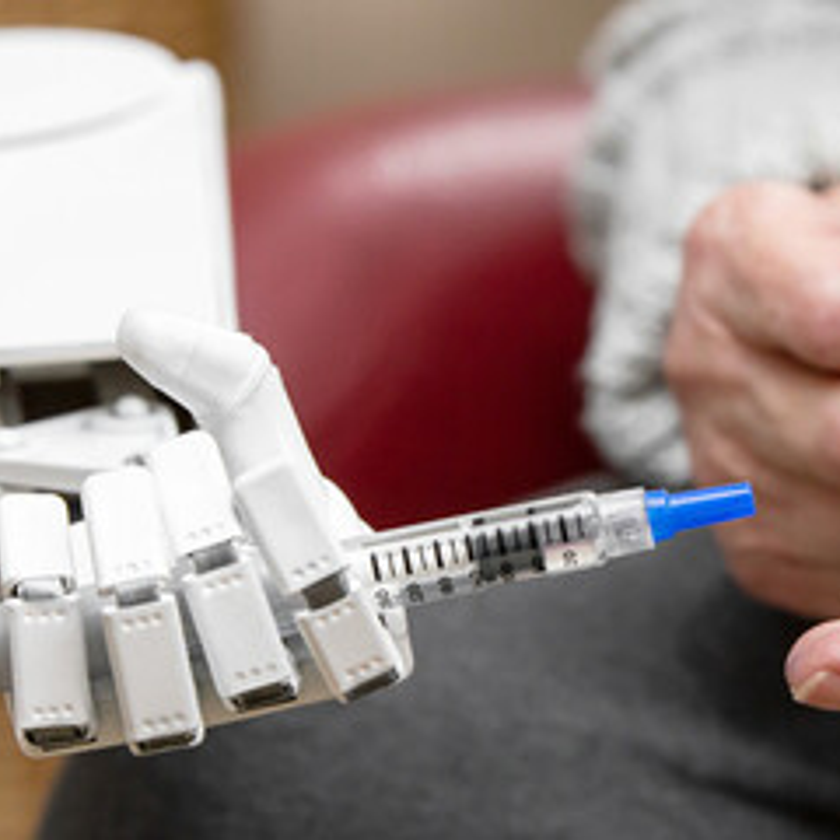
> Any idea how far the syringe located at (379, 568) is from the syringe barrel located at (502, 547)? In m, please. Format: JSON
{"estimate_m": 0.027}
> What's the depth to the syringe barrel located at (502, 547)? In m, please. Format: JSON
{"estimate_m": 0.482}
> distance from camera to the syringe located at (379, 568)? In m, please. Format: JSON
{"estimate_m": 0.462}
